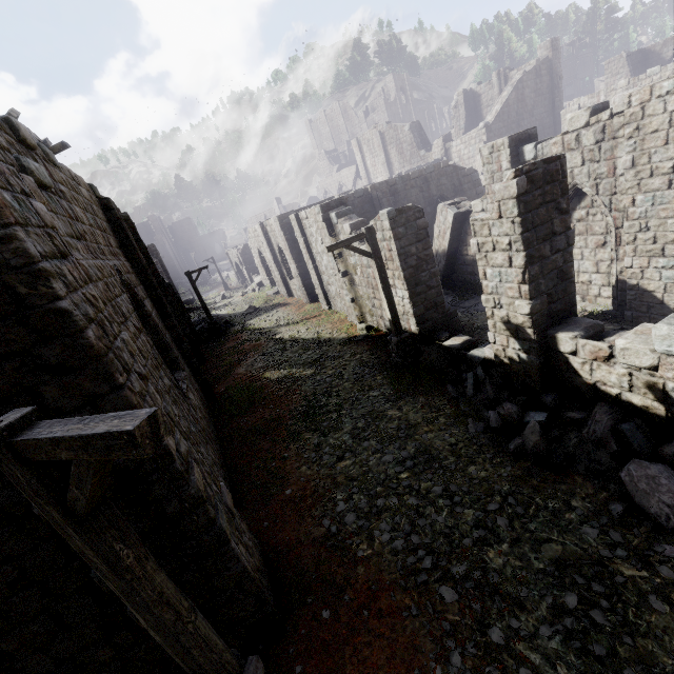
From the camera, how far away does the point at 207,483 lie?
492 cm

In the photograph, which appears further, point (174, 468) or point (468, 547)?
point (468, 547)

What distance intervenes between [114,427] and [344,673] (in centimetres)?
485

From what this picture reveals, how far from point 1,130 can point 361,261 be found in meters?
10.8

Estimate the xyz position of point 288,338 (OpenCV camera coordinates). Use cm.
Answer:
(-267, 9, 1834)

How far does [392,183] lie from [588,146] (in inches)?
495

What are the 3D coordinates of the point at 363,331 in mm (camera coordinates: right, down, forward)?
(1241, -268, 15570)

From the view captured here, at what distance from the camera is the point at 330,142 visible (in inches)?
2854

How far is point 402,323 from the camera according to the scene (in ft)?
40.7

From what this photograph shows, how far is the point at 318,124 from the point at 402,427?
3162 inches

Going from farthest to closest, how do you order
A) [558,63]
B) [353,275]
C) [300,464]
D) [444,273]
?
[558,63] → [444,273] → [353,275] → [300,464]

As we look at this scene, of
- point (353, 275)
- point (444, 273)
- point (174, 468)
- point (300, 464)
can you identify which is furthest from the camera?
point (444, 273)

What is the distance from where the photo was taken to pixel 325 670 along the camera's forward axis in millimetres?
4504

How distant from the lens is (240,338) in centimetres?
2136

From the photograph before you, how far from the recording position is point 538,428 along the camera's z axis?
261 inches

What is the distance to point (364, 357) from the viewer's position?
13227mm

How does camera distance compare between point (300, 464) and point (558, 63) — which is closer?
point (300, 464)

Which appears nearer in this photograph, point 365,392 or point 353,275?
point 365,392

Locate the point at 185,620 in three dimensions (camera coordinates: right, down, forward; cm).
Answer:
(-143, 268, 318)

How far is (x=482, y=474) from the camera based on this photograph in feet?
21.7

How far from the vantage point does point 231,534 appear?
4.76 m

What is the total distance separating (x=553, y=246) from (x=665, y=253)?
457cm

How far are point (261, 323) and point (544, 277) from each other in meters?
19.1
